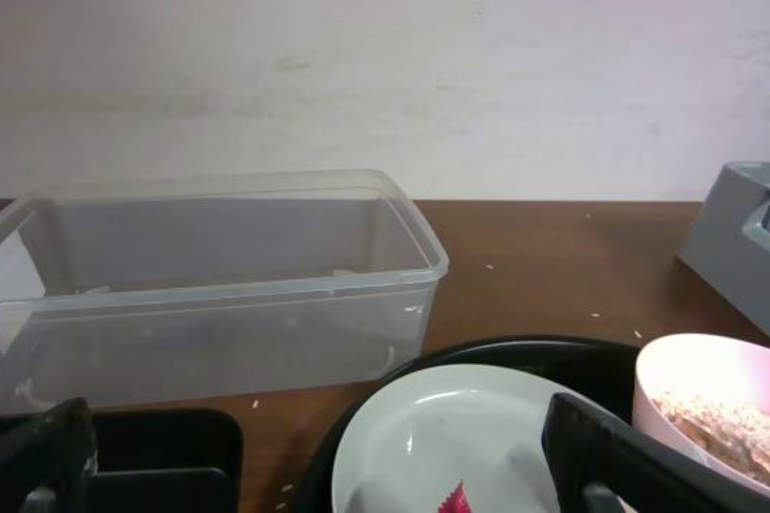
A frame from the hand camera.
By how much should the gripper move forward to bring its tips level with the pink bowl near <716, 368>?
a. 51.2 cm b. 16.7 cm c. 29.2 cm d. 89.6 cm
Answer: b
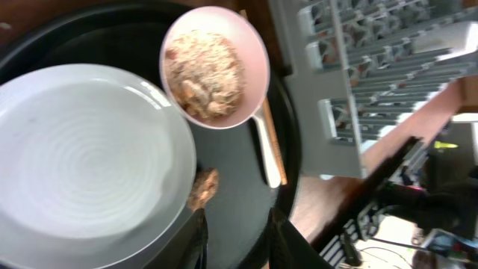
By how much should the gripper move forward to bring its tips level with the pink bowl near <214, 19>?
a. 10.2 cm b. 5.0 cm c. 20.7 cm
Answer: c
